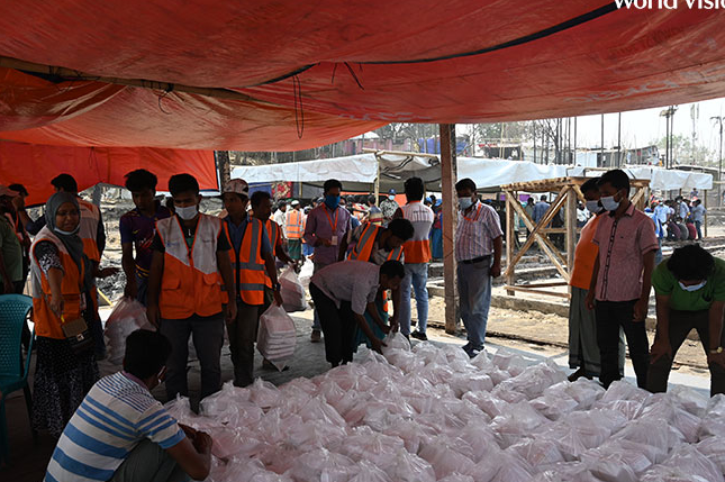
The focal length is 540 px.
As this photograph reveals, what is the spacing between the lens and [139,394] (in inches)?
77.8

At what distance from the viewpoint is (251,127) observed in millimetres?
5698

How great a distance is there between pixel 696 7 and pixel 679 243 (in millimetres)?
19240

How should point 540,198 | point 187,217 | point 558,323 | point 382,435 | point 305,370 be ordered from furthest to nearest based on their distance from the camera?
1. point 540,198
2. point 558,323
3. point 305,370
4. point 187,217
5. point 382,435

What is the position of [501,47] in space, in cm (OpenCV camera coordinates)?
(77, -107, 308)

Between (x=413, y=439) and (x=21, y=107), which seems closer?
(x=413, y=439)

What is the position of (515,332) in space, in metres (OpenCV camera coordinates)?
(1.89, 1.14, 6.84)

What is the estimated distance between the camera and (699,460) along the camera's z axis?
241cm

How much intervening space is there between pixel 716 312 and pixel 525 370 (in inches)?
45.6

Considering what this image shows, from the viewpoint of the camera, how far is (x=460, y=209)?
5539 millimetres

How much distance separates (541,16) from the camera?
2.53m

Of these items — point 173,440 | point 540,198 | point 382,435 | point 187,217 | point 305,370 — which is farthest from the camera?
point 540,198

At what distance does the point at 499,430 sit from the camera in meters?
2.87

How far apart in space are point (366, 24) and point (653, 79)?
7.42 ft

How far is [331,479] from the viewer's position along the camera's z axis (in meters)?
2.23

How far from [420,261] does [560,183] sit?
3.22 meters

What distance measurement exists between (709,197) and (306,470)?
48.5 metres

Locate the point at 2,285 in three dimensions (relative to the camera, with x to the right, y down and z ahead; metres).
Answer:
(-3.51, 0.44, 5.14)

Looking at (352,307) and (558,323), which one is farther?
(558,323)

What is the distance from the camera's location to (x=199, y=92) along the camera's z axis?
14.3 ft

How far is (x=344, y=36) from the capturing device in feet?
8.67

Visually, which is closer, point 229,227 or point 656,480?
point 656,480

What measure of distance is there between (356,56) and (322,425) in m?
2.01
